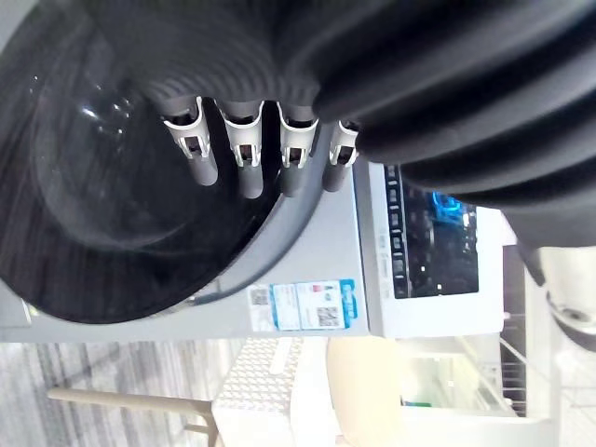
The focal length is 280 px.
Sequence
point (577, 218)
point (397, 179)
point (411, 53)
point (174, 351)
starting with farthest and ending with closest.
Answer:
point (174, 351)
point (397, 179)
point (577, 218)
point (411, 53)

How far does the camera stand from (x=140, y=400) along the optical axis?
652 millimetres

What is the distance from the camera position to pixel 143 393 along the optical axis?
2.738 feet

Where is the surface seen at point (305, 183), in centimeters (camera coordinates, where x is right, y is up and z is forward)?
(0.1, 4.7, 26.5)

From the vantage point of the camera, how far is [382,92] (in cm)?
6.1

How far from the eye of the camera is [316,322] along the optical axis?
27.7 cm

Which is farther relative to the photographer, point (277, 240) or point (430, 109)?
point (277, 240)

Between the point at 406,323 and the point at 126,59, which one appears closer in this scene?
the point at 126,59

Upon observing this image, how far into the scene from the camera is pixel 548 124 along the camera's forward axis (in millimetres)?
61

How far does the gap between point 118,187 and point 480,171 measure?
29.0cm

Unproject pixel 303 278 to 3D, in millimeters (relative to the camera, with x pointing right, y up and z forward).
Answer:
(-2, -45, 275)

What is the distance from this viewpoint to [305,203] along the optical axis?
0.875ft

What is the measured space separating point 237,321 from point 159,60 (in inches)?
10.51

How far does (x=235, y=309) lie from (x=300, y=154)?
211 mm

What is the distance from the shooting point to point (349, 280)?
266 millimetres

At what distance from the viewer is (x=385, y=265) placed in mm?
258

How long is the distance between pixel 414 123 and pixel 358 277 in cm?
20.9

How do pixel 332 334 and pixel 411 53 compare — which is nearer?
pixel 411 53

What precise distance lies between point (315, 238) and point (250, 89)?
20.4 cm

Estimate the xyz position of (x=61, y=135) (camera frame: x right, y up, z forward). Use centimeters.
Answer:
(-23.1, 9.3, 26.5)

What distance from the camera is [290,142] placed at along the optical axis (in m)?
0.12

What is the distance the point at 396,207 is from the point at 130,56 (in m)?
0.22

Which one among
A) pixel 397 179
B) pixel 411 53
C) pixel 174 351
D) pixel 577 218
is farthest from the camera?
pixel 174 351
